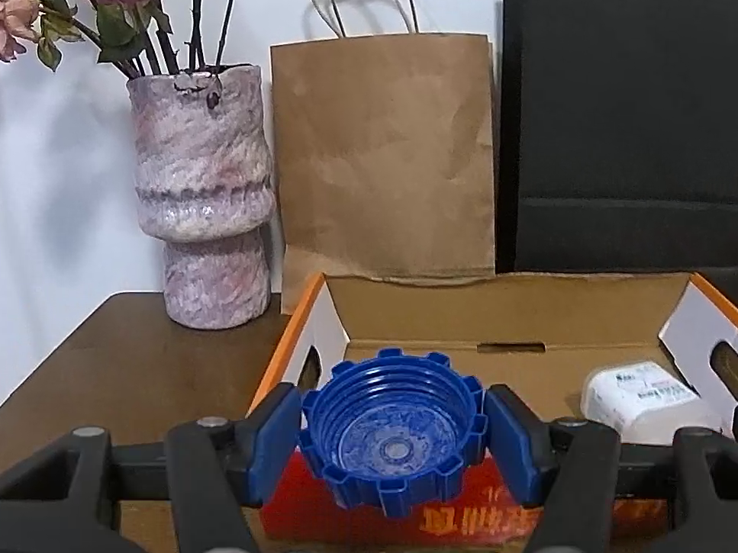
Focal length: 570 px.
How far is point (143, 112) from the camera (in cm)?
45.2
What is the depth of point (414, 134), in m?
0.510
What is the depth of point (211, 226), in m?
0.481
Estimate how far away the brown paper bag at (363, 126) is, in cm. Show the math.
True span ≈ 20.8 cm
Edges: (275, 131), (491, 121)
Apparent span = sqrt((491 - 275)^2 + (131 - 121)^2) = 216 px
Depth = focal length * true span / apparent span = 570 * 20.8 / 216 = 54.9 cm
